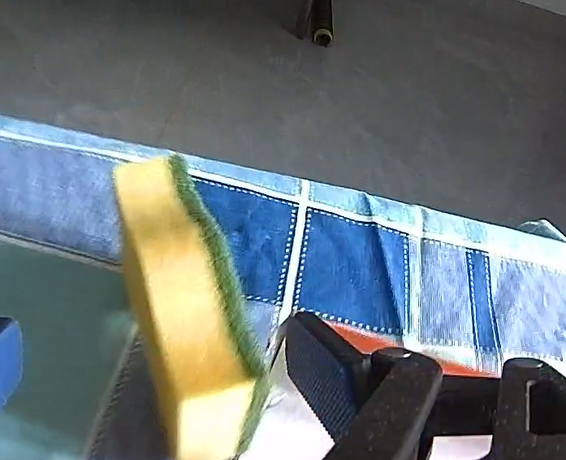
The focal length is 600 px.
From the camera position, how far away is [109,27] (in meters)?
1.12

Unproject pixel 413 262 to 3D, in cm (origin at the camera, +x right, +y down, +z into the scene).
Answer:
(7.0, 1.7, 31.6)

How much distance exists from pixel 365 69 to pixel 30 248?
1.00 m

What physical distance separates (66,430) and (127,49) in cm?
98.4

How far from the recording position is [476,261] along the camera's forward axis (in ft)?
1.07

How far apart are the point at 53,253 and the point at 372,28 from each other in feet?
3.80

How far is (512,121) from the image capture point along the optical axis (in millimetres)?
1153

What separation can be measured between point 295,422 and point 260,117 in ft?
2.71

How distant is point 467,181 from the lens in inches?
39.35

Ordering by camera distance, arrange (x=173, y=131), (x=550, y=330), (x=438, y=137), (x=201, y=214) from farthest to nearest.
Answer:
(x=438, y=137) → (x=173, y=131) → (x=550, y=330) → (x=201, y=214)

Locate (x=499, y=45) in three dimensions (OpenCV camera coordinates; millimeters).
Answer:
(544, -428, 1364)

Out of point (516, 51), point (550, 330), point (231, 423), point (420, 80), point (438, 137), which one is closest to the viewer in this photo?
point (231, 423)

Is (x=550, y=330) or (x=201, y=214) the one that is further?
(x=550, y=330)

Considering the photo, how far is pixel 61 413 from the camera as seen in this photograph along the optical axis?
0.22 metres

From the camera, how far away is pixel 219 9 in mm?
1236

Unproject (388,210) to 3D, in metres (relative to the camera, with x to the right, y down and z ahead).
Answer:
(0.059, -0.010, 0.336)

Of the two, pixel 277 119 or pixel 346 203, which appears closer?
pixel 346 203

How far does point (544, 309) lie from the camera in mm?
312

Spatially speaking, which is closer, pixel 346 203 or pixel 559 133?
pixel 346 203

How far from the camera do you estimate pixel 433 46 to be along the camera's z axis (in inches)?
50.86

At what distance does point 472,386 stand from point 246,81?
1.03m

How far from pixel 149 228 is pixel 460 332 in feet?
0.55

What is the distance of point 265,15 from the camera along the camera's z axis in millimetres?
1249
